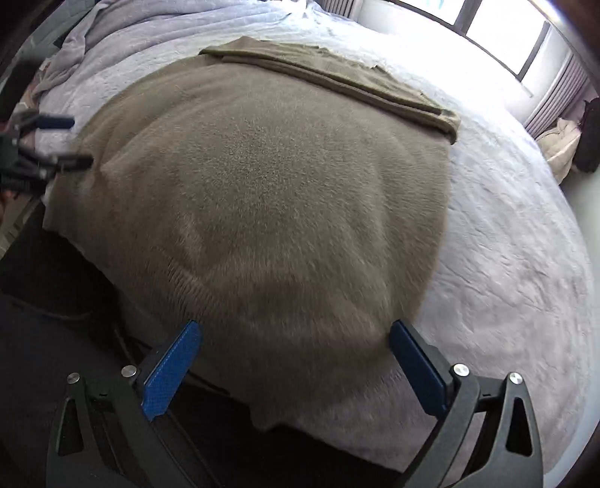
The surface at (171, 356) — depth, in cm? Close to 7.4 centimeters.
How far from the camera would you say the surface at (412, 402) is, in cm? About 8.5 centimeters from the camera.
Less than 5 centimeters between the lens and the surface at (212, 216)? no
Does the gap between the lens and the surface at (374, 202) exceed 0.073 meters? yes
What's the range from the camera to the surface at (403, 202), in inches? I'd estimate 4.9 inches.
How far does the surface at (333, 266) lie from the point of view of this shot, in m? I'd say 0.102 meters.
